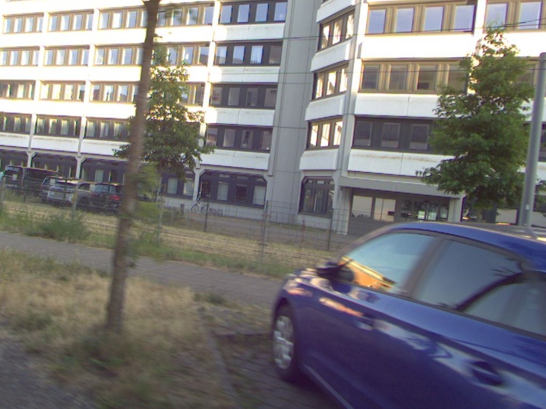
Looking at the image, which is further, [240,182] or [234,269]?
[240,182]

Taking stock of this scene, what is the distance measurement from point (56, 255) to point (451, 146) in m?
16.0

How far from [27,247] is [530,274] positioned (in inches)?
338

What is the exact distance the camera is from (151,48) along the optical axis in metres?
4.07

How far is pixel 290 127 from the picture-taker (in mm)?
39454

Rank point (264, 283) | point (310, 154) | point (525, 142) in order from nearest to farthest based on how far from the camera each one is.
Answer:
1. point (264, 283)
2. point (525, 142)
3. point (310, 154)

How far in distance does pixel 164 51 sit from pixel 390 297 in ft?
8.26

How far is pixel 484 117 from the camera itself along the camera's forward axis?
1978cm

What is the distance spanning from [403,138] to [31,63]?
1409 inches

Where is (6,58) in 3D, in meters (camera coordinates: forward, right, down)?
(48.57, -26.30, -13.96)

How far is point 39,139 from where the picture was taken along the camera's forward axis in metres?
46.5

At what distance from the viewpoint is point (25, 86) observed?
1876 inches

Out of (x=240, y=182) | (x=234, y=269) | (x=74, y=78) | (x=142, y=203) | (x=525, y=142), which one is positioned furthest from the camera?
(x=74, y=78)

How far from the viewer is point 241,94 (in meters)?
40.9

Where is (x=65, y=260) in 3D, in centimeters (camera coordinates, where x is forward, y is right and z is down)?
(777, -320, 84)

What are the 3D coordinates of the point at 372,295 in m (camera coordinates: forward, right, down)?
(3.34, 0.58, 0.53)

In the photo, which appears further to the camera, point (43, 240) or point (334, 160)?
point (334, 160)

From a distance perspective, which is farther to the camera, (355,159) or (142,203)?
(355,159)

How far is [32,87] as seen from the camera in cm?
4776

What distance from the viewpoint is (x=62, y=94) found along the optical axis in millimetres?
46297

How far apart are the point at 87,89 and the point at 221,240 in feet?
107

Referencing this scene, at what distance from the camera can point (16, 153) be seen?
1934 inches

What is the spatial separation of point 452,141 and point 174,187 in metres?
27.0
